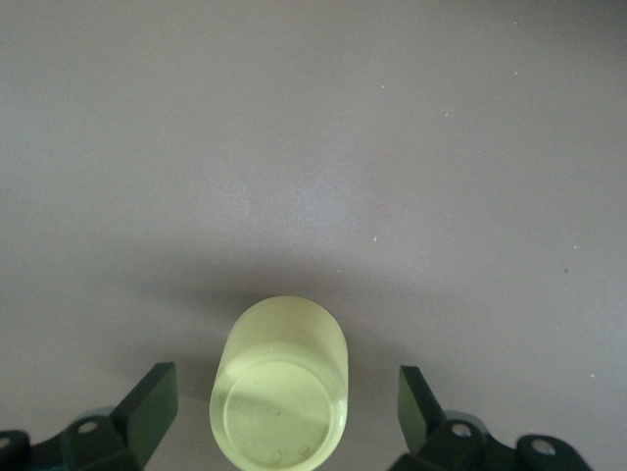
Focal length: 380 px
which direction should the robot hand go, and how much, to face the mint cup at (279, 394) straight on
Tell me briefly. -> The move is 0.4 cm to the left and 0.1 cm down.
